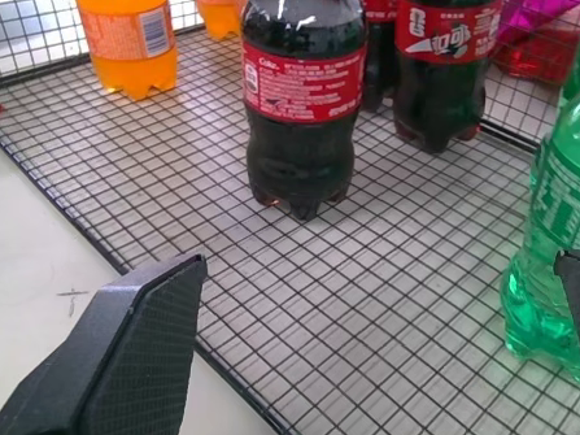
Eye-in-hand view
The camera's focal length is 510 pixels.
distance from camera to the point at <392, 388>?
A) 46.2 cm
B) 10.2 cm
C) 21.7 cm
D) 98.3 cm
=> C) 21.7 cm
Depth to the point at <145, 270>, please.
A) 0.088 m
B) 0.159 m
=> A) 0.088 m
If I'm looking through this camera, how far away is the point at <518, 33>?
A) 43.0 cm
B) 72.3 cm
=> A) 43.0 cm
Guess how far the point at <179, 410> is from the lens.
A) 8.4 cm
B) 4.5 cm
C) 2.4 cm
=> A) 8.4 cm
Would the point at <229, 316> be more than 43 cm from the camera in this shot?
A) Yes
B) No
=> B) No
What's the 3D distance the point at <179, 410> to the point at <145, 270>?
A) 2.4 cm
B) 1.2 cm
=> A) 2.4 cm
